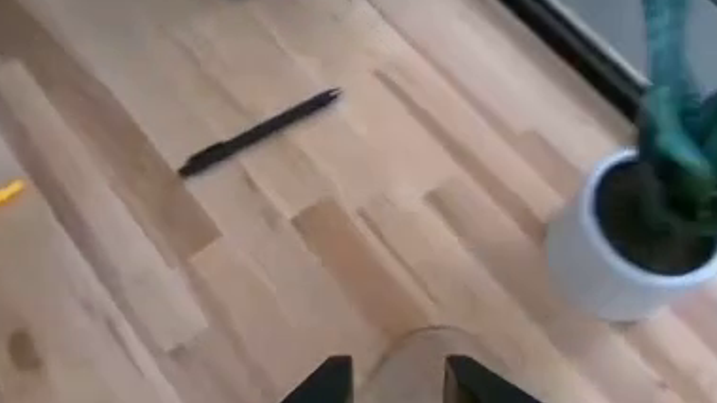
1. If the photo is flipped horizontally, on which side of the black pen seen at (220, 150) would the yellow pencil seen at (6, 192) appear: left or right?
Right
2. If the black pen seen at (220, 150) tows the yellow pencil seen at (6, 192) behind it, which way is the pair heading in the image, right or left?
Right
